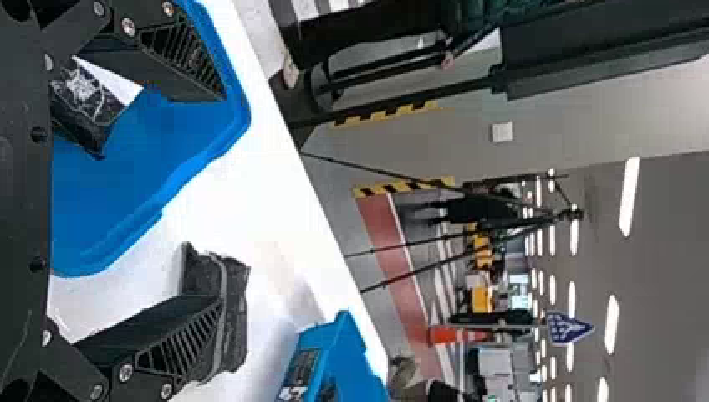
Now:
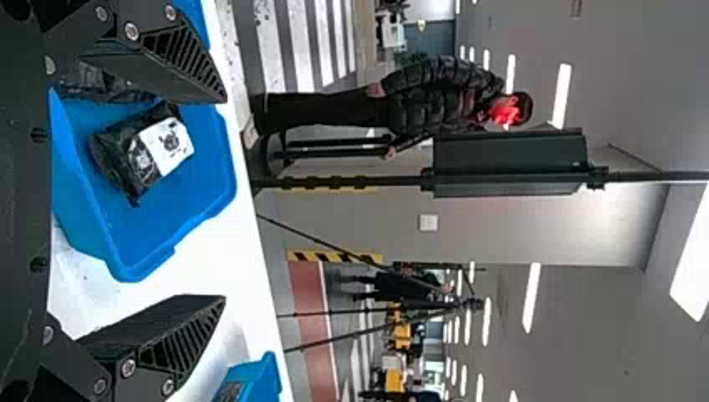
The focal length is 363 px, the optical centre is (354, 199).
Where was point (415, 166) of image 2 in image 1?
[480, 67]
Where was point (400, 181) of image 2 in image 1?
[466, 87]
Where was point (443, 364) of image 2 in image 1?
[528, 276]
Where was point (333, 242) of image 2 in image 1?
[398, 170]
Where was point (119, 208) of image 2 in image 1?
[75, 166]
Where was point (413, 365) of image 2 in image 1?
[498, 281]
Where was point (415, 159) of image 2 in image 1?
[478, 60]
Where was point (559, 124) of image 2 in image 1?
out of view
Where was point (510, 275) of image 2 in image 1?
[601, 176]
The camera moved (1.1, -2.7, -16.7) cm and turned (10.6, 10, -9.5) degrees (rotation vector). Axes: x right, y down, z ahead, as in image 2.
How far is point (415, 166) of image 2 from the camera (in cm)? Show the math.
Same point in image 1: (480, 67)
Lens distortion: small
Without the rotation = (480, 67) rotated by (-10.6, -10, 9.5) degrees = (422, 158)
Shift in y = 158 - 166 = -8 px, too small to triangulate
Depth ≈ 280.1 cm
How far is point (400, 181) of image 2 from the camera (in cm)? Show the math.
Same point in image 1: (466, 87)
Lens distortion: small
Without the rotation = (466, 87) rotated by (-10.6, -10, 9.5) degrees = (407, 173)
Shift in y = 173 - 181 = -8 px, too small to triangulate
Depth ≈ 180.5 cm
